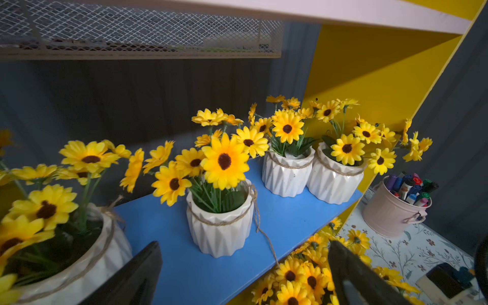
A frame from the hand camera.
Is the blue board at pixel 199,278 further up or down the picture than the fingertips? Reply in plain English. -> In the picture, the blue board at pixel 199,278 appears further down.
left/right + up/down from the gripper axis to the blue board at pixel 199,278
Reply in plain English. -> That's 56mm to the left and 141mm down.
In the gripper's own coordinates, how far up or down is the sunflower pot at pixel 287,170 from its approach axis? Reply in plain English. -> The gripper should go 71mm down.
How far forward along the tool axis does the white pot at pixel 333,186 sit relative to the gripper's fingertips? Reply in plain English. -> 178mm ahead.
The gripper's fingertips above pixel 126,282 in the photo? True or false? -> True.
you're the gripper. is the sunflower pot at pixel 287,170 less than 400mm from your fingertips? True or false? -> True.
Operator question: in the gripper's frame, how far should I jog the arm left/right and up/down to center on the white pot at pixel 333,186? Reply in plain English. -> The gripper should go 156mm to the right and 97mm down.
